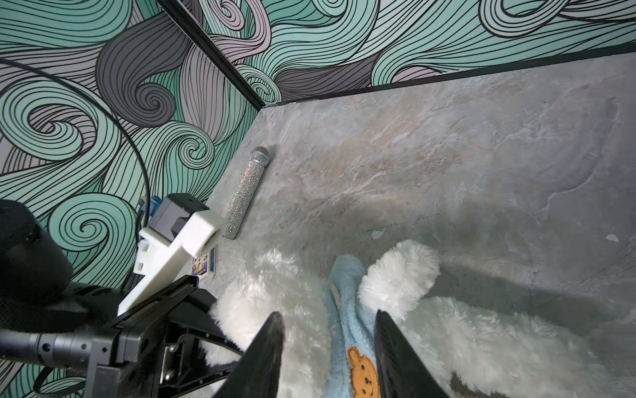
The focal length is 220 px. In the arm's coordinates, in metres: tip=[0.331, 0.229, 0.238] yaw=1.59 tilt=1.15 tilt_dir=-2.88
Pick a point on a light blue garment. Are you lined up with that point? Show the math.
Light blue garment: pixel (347, 302)
Where the gripper would land if it went straight down: (420, 349)
Gap right in the image ≈ -0.033 m
Gap up in the image ≈ 0.029 m
Image right, in the arm's axes = (cos(yaw), sin(yaw)) = (cos(1.59), sin(1.59)) = (-0.019, 1.000)
Image up, in the arm's axes = (-sin(yaw), cos(yaw)) = (-1.000, -0.019)
Move = gap right × image right + gap up × image up = -0.033 × (-0.019, 1.000) + 0.029 × (-1.000, -0.019) = (-0.028, -0.034) m
New position = tip + move = (0.331, 0.229) + (-0.028, -0.034) = (0.303, 0.195) m
Distance to move = √((-0.028)² + (-0.034)²) = 0.044 m
Lined up (within 0.02 m)? 0.044 ≥ 0.02, so no
